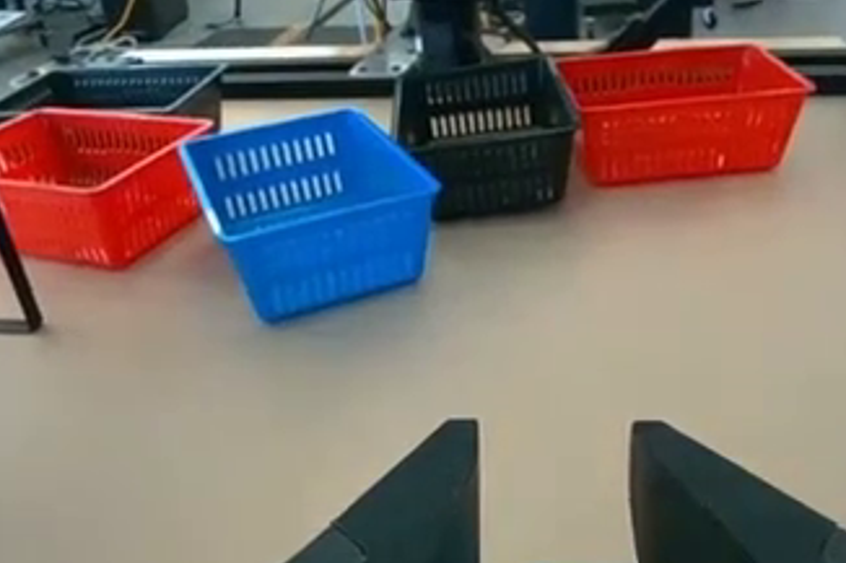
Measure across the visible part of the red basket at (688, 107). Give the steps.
True size ≈ 14.2 cm
Opposite edges: (582, 122), (802, 103)
Size in the image = √((802 - 582)² + (122 - 103)²) = 221 px
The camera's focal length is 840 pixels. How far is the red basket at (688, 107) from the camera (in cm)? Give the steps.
Depth = focal length · true size / size in the image = 840 · 14.2 / 221 = 54.0 cm
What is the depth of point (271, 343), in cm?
42.2
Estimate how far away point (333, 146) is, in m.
0.54
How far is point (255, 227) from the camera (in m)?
0.53
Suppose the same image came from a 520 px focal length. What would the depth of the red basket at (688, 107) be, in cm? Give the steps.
Depth = focal length · true size / size in the image = 520 · 14.2 / 221 = 33.4 cm
